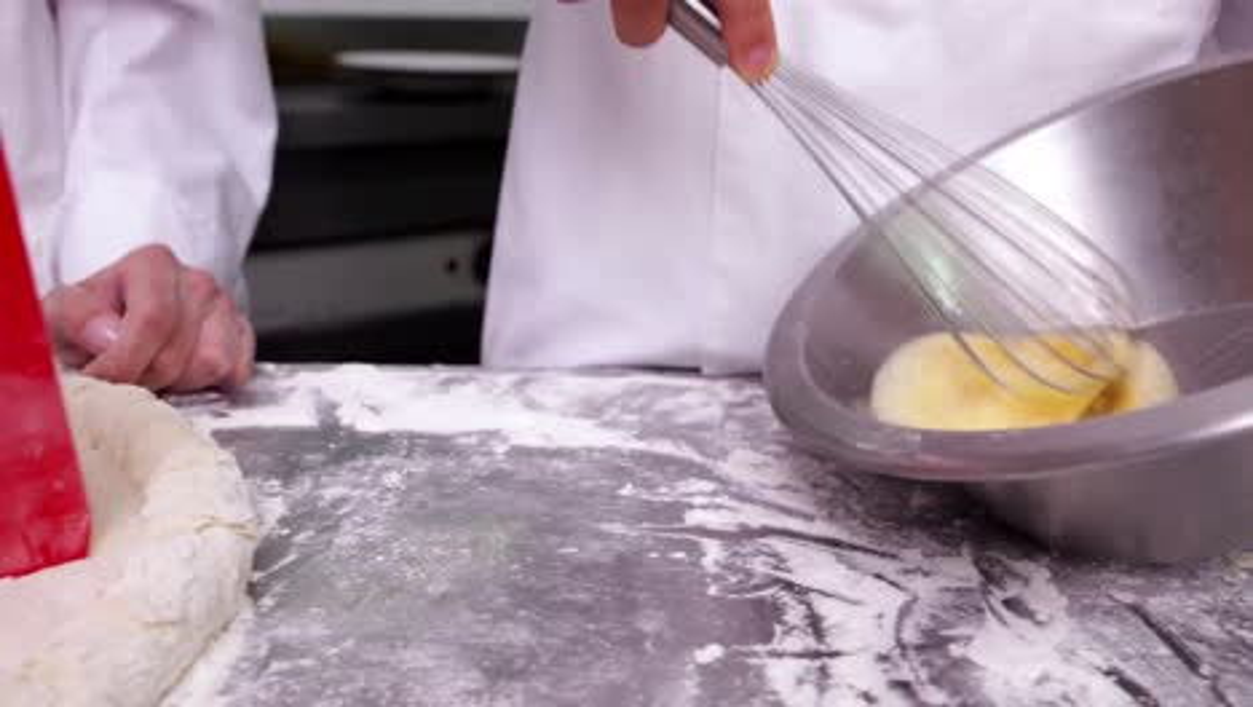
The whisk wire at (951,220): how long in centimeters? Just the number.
18.0
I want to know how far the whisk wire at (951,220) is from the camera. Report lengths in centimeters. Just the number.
79.5
